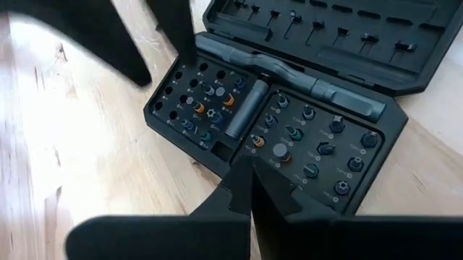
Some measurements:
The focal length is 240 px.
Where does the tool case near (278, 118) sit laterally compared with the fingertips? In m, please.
right: 0.020 m
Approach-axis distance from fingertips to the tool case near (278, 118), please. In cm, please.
approximately 4.5 cm
